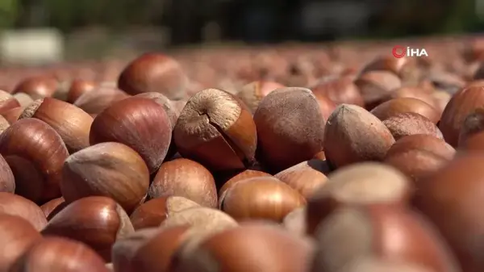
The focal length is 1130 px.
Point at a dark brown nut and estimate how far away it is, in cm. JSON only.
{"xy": [357, 190], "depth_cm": 20.3}
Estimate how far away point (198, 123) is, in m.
0.279
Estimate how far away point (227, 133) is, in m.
0.276
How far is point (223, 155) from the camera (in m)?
0.279
